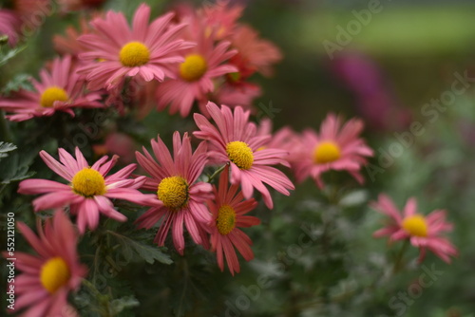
<question>How big is the pink chrysanthemum flower at (85, 188) along its longest side? Round it. Answer in a sentence.</question>
<answer>I'd say 6 cm.</answer>
